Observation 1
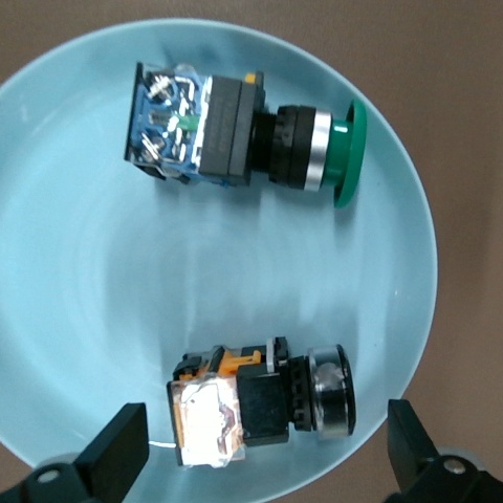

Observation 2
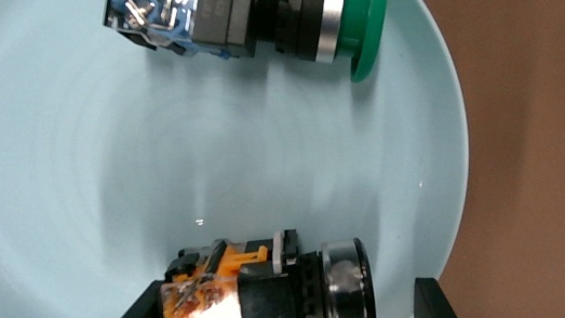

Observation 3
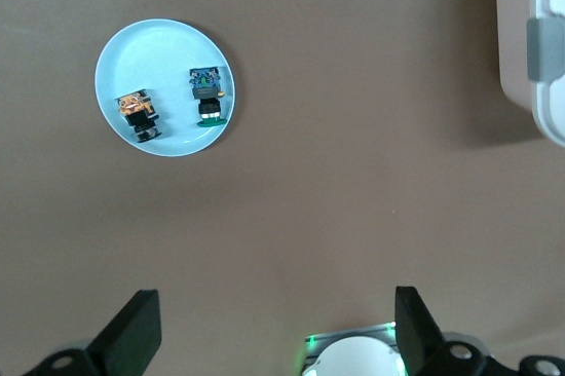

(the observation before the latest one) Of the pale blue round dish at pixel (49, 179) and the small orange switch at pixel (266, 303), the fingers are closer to the small orange switch.
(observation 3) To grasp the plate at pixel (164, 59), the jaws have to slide left.
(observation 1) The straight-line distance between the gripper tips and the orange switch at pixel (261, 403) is 20 mm.
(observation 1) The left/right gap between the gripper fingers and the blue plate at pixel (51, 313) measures 88 mm left.
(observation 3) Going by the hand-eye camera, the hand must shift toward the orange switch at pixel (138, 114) up.
